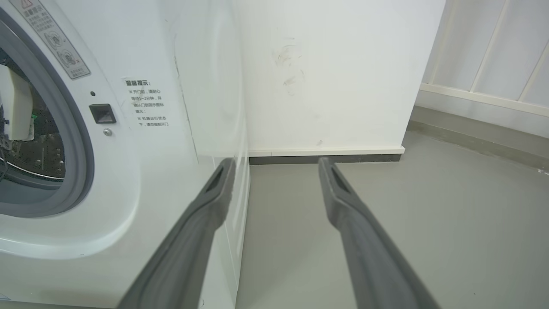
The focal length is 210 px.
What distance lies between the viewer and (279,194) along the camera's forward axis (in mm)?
812

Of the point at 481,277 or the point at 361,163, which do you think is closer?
the point at 481,277

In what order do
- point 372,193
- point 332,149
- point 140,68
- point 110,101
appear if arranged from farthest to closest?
point 332,149 → point 372,193 → point 110,101 → point 140,68

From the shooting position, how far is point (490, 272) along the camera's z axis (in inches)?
21.02

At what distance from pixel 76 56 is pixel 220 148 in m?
0.21

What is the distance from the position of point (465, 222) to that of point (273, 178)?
68.9 cm

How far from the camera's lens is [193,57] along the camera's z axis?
235 mm

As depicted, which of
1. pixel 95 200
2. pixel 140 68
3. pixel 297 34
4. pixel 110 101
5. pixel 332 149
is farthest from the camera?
pixel 332 149

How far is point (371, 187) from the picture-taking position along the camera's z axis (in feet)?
2.73

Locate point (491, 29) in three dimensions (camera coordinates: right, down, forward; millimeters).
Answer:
(1122, -630, 1017)

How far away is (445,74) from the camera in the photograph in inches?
47.47

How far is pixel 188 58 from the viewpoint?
0.22m

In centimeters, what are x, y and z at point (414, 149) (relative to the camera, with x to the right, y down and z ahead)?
(71.7, -1.3, 105.8)

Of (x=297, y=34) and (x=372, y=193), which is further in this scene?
(x=372, y=193)

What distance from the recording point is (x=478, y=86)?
1.15m

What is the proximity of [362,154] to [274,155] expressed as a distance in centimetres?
39.1

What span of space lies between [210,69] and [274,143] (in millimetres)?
637

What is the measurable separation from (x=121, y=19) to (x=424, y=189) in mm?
1000

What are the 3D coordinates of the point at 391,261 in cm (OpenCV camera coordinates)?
(3.5, 3.2, 6.1)

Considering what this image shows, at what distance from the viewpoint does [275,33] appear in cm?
71.4

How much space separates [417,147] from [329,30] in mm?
768

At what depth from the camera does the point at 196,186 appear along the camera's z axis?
0.855 ft

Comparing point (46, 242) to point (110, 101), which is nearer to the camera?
point (110, 101)
